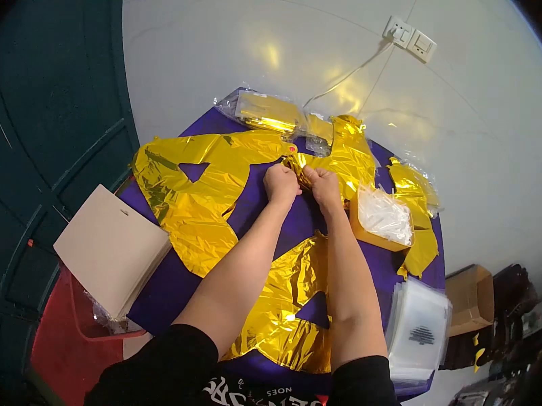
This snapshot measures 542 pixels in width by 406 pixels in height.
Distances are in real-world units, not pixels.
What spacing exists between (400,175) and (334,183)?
0.377 metres

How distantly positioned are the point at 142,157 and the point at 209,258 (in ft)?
0.997

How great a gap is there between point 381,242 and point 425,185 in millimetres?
430

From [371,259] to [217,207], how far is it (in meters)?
0.383

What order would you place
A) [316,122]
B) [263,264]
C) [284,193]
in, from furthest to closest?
[316,122], [284,193], [263,264]

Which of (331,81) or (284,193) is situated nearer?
(284,193)

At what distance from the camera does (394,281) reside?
16.59 inches

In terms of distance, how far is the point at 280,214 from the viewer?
37.6 cm

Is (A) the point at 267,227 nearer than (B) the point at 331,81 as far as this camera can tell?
Yes

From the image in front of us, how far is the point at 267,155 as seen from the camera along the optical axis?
0.518m

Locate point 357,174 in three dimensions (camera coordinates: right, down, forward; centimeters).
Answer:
(24.8, -8.1, 55.8)

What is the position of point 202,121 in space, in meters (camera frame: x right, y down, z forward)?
(-0.199, -0.242, 0.555)

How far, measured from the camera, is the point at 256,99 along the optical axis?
2.115ft

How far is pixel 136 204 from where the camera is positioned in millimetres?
375

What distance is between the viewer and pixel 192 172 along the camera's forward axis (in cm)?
44.5

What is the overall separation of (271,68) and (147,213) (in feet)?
2.139

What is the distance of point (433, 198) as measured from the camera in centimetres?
59.5

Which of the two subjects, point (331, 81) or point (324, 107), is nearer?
point (331, 81)

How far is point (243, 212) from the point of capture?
42.8 centimetres

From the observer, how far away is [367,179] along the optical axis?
0.561 meters

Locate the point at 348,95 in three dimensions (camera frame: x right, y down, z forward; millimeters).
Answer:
(271, -373, 618)

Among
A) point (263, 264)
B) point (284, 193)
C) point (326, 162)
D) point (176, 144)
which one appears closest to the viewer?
point (263, 264)

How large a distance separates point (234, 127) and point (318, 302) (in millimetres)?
495
